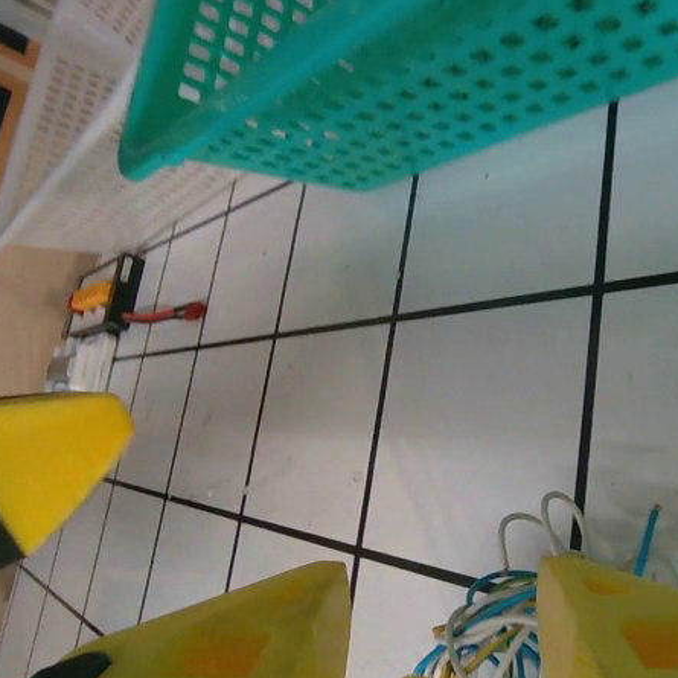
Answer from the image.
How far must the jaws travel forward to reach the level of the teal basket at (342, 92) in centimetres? 14.0 centimeters
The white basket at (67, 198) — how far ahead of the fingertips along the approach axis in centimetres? 33.6 centimeters
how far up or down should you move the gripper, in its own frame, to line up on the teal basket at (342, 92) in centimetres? Up 6.6 centimeters
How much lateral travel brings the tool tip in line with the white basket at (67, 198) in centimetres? Left 24.2 centimeters
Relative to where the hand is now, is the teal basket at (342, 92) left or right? Left
